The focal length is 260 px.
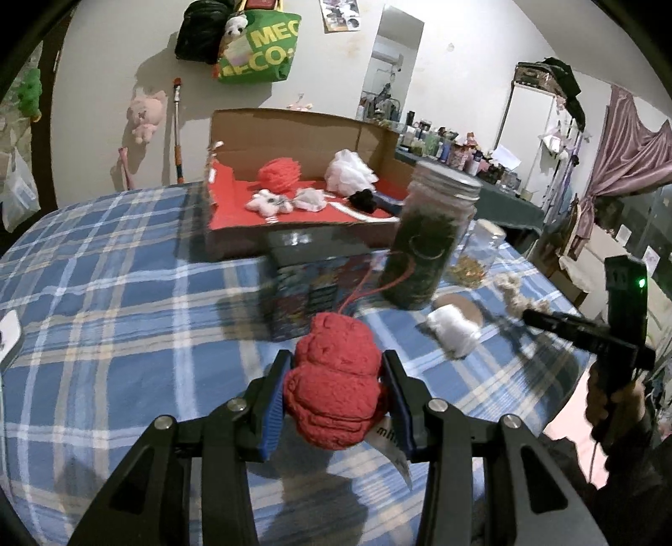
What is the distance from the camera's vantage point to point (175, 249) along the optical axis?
231 mm

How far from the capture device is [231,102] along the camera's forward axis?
0.915 metres

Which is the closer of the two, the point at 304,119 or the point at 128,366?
the point at 128,366

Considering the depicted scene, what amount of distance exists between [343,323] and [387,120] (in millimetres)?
1545

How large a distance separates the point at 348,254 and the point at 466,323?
11.9cm

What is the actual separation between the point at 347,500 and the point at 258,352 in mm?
111

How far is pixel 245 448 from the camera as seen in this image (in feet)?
0.204

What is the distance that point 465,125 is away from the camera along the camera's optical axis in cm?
143.8

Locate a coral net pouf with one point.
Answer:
[279,174]

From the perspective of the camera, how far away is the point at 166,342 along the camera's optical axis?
0.150 m

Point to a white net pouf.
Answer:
[351, 170]

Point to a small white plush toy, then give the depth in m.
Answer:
(269, 201), 0.332 m

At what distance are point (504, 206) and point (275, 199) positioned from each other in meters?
1.292

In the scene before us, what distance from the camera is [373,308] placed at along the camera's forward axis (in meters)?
0.227

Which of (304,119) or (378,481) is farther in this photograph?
(304,119)

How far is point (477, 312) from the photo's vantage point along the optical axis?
0.224 meters

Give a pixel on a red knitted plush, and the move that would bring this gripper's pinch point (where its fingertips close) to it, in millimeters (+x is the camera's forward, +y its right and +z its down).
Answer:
(336, 386), offset (-40, 0, 0)

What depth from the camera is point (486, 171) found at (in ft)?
4.467

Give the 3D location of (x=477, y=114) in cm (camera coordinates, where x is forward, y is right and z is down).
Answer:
(139.3, 106.8, -135.0)

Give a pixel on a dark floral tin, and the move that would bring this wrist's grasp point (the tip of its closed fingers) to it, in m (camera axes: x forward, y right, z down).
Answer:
(310,277), offset (0.025, -0.016, -0.043)

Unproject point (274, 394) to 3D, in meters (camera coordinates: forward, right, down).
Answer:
(0.085, -0.022, 0.037)

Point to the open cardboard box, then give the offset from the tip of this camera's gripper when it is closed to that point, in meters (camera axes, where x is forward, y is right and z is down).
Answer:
(293,130), offset (0.267, -0.077, -0.327)

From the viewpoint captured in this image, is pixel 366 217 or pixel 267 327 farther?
pixel 366 217
